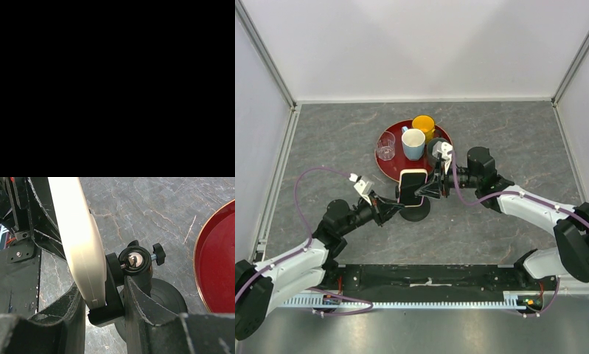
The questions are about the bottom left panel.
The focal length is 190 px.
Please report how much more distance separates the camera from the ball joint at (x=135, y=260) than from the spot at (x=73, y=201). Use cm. 7.2 centimeters
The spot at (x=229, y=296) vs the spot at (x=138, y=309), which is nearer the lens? the spot at (x=138, y=309)
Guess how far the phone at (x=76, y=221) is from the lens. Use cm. 8.5 centimeters
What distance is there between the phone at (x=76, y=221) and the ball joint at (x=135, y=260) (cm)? 8.3 centimeters
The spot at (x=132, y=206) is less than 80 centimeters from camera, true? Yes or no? yes
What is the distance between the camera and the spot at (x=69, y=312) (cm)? 8.2 centimeters
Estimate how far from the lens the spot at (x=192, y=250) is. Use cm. 33.4 centimeters
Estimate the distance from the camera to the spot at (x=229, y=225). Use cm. 33.4 centimeters
